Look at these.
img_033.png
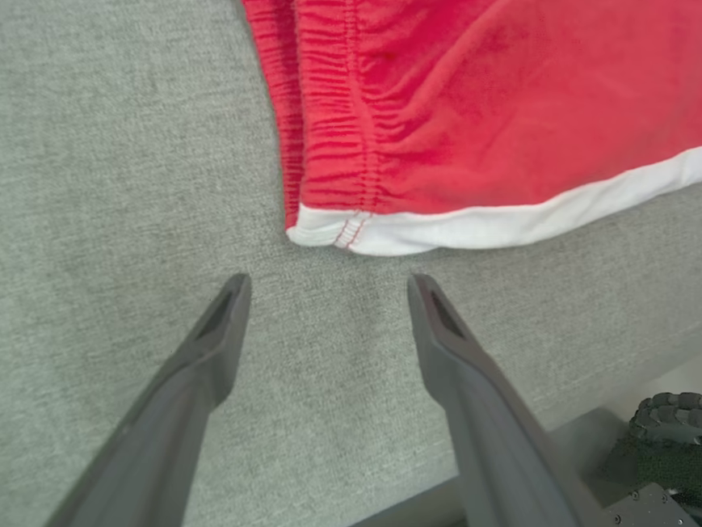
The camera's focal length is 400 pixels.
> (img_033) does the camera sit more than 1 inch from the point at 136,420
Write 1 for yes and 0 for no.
1
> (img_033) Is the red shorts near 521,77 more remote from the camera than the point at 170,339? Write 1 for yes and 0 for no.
1
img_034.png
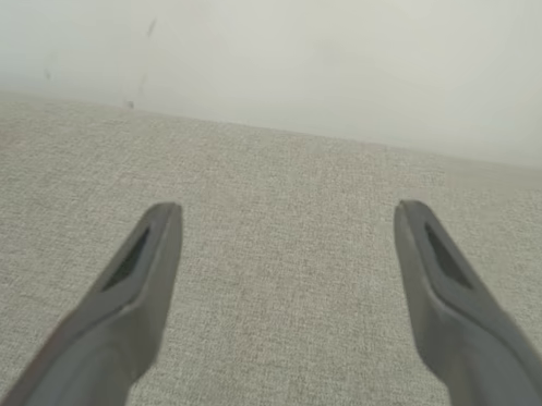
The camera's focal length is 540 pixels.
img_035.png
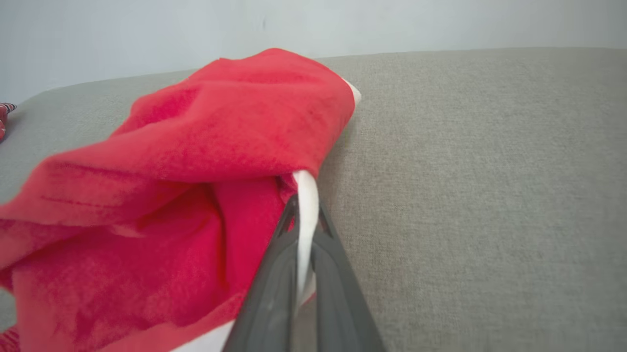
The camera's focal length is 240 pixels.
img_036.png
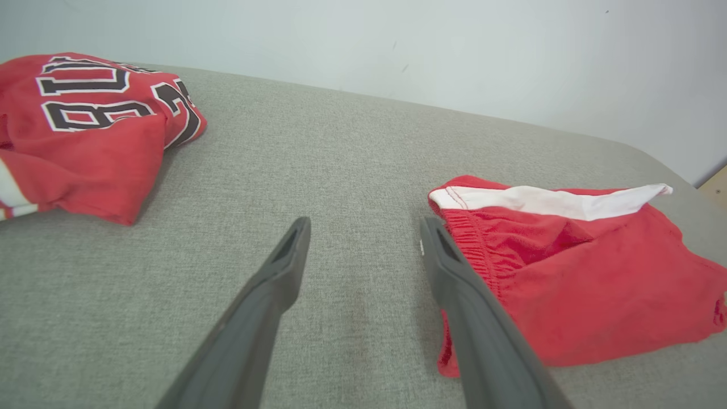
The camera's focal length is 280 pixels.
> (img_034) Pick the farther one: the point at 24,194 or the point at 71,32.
The point at 71,32
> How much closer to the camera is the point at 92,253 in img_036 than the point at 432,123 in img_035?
1.7 inches
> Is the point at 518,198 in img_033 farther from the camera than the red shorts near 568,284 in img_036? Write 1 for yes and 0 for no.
0
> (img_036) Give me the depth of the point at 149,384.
~4.6 inches
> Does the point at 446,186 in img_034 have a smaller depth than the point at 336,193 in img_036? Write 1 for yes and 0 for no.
0
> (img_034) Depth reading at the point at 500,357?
~2.8 inches
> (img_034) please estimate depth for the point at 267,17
~18.9 inches
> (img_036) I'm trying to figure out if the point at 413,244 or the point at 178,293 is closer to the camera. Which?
The point at 178,293
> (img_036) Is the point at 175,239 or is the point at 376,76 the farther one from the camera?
The point at 376,76
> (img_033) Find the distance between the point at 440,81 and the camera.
~4.5 inches
